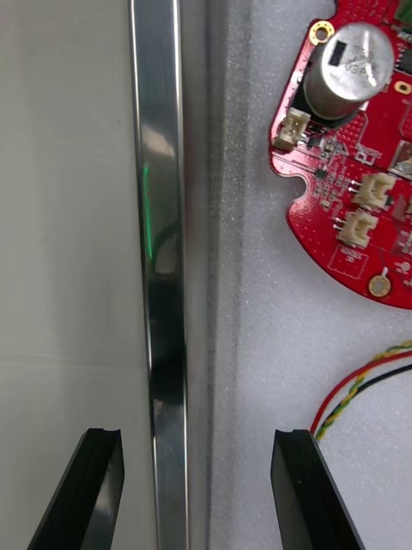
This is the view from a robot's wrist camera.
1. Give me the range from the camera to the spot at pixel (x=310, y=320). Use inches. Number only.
4.6
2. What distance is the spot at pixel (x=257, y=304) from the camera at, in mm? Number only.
116
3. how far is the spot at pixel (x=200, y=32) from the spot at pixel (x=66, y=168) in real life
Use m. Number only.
0.058
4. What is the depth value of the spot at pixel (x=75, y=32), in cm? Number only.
10.1
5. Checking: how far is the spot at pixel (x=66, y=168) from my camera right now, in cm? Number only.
11.3
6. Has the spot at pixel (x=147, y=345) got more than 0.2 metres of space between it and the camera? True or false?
false
